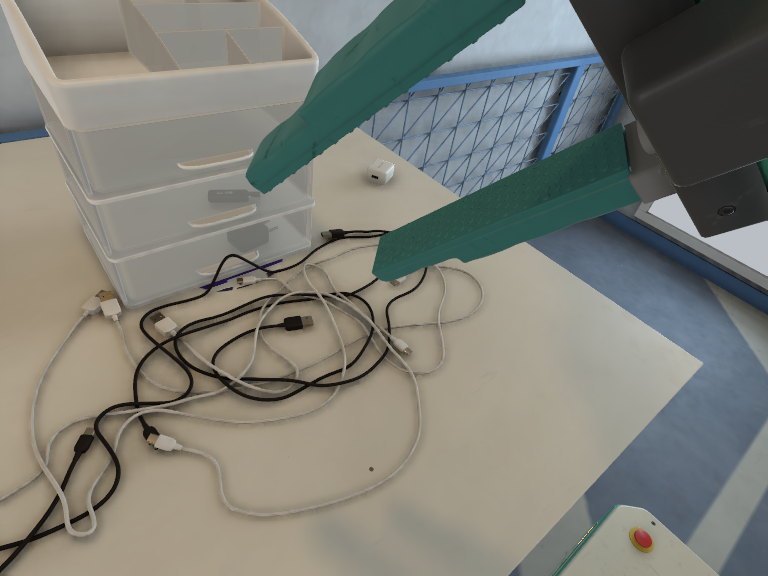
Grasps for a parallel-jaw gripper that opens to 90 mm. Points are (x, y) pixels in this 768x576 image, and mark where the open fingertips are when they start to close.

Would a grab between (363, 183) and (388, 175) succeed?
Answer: No

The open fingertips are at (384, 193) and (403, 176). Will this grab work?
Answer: No

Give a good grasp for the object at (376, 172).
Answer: [[364, 171], [395, 181]]

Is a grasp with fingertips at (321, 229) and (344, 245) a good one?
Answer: Yes

